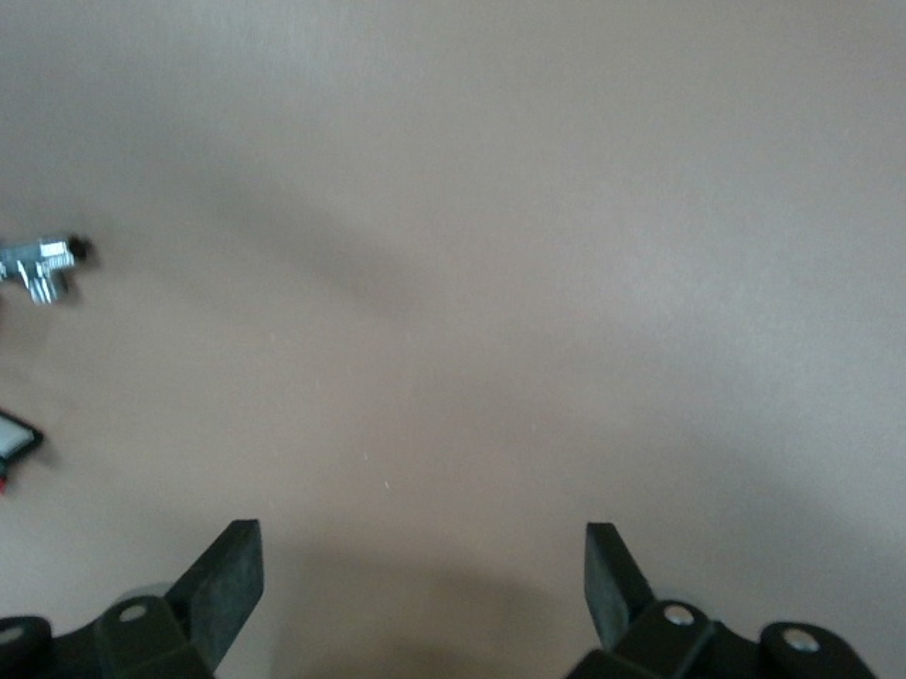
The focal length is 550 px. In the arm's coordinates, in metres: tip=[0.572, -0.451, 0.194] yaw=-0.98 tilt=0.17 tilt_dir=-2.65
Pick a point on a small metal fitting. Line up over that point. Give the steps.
Small metal fitting: at (36, 262)
Going straight down, the gripper lands at: (445, 364)
Offset right in the image: about -0.244 m
Offset up in the image: about 0.074 m
Image right, in the arm's axes = (cos(yaw), sin(yaw)) = (cos(-0.98), sin(-0.98)) = (0.557, -0.830)
Image up, in the arm's axes = (-sin(yaw), cos(yaw)) = (0.830, 0.557)
Move = offset right * image right + offset up * image up = -0.244 * (0.557, -0.830) + 0.074 * (0.830, 0.557) = (-0.074, 0.244) m
Goal = tip + move = (0.572, -0.451) + (-0.074, 0.244) = (0.498, -0.207) m
Distance to move = sqrt((-0.074)^2 + 0.244^2) = 0.255 m
Lined up before the move (within 0.02 m)? 0.255 >= 0.02, so no
